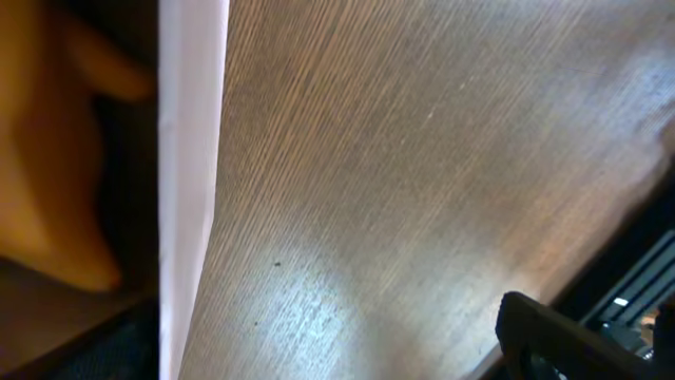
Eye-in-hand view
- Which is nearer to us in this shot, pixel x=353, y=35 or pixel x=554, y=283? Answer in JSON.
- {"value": "pixel x=353, y=35"}
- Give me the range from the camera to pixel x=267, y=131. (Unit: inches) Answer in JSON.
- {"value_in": 6.4}
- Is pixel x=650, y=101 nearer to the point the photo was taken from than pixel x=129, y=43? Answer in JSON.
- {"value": false}
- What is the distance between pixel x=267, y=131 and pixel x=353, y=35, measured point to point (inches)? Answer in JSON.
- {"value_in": 2.3}
